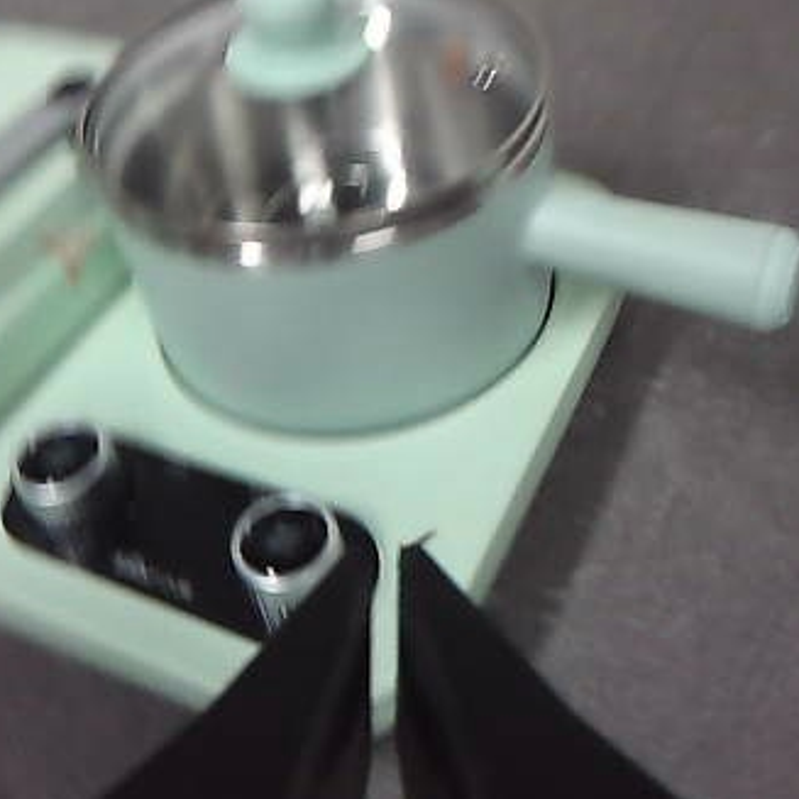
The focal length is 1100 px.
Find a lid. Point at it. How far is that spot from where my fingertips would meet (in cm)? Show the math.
Where the fingertips would meet: pixel (387, 585), depth ~ 12.3 cm
Lid: pixel (318, 116), depth ~ 34.4 cm
Forward = object depth - fingertip depth = 34.4 - 12.3 = 22.1 cm
Right of the fingertips ~ -2.0 cm
Down from the fingertips ~ -9.4 cm
Distance = sqrt(forward**2 + right**2 + down**2) = sqrt(22.1**2 + (-2.0)**2 + (-9.4)**2) = 24.1 cm
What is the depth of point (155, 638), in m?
0.33
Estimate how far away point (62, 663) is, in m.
0.39
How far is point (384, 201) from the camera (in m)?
0.32
